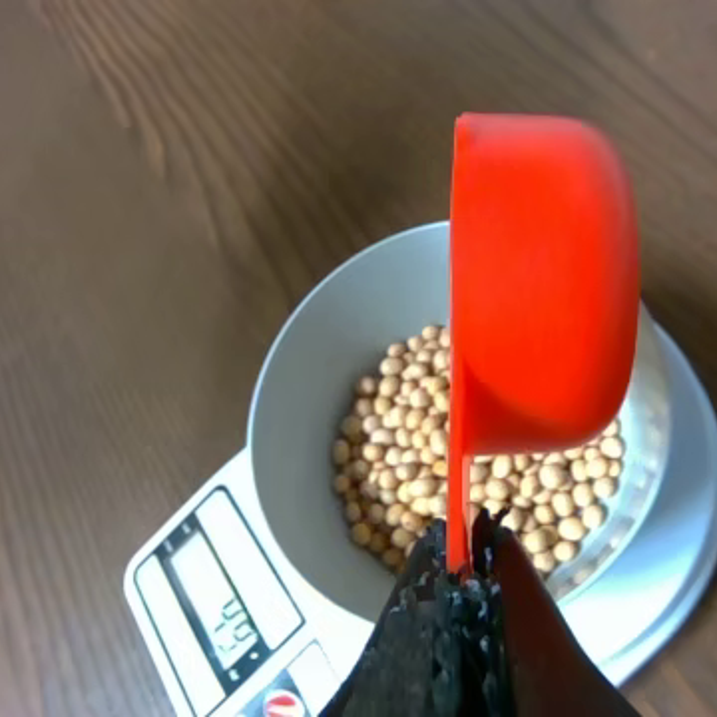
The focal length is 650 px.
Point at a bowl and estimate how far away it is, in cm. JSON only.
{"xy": [381, 297], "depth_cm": 21.7}
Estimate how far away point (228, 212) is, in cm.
35.5
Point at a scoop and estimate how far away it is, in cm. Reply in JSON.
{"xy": [544, 259], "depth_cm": 9.4}
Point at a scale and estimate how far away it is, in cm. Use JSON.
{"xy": [251, 644], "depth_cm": 23.3}
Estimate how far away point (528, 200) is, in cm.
9.6
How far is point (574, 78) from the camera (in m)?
0.326
